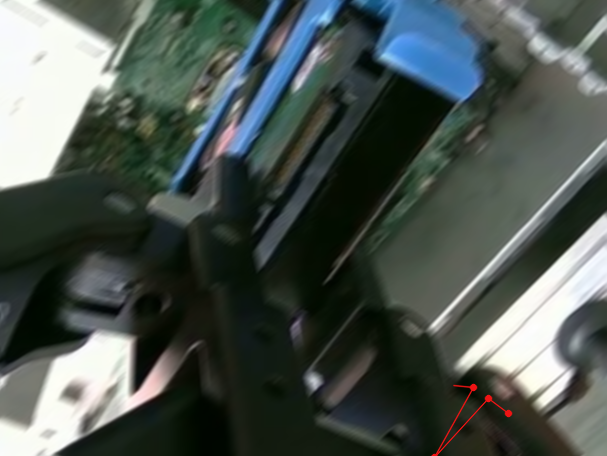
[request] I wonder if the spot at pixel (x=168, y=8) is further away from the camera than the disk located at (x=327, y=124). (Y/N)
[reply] Y
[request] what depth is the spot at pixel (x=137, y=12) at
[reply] about 43.2 cm
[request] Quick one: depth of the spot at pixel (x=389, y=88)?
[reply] about 12.7 cm
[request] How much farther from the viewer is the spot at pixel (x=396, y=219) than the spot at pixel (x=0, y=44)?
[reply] about 23.1 cm
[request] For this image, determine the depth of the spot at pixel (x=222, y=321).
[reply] about 8.9 cm
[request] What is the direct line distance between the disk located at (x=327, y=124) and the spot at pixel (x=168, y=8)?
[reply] about 33.5 cm
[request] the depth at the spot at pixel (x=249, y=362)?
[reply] about 8.4 cm
